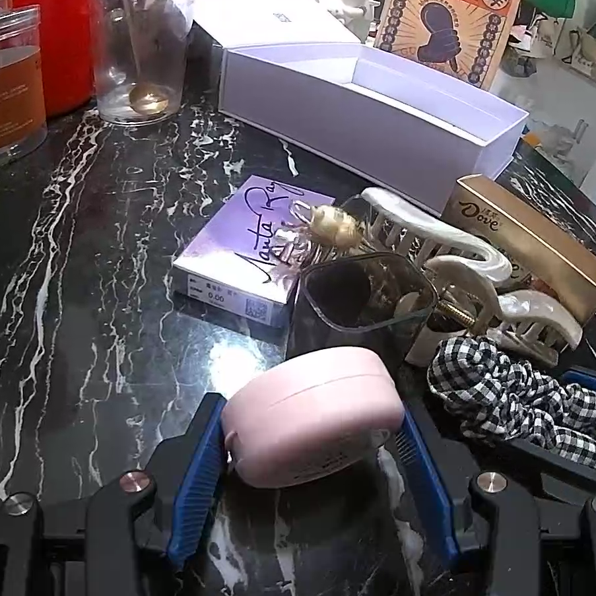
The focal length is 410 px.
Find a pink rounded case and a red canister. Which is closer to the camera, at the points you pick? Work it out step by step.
Pink rounded case: at (319, 410), depth: about 9.0 cm
Red canister: at (66, 53), depth: about 25.0 cm
Comparison: 9.0 < 25.0
Closer to the camera: pink rounded case
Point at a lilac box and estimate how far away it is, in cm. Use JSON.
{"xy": [228, 267], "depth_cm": 16.3}
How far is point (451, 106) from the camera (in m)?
0.401
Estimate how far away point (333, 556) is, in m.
0.106
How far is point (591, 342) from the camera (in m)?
0.199
